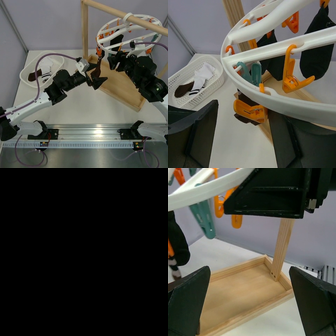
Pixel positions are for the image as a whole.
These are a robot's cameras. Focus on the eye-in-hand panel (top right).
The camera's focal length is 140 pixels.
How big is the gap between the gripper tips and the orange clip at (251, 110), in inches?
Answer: 0.5 inches
